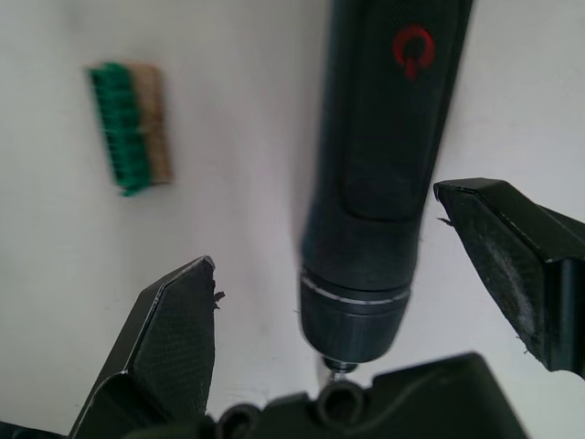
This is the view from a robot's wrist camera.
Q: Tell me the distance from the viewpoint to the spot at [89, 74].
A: 12.2 centimetres or so.
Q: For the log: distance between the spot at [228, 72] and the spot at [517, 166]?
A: It's about 9.5 centimetres.
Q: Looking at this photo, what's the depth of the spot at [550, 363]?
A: I'd estimate 6.8 centimetres.
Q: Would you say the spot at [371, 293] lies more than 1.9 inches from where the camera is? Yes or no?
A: Yes.
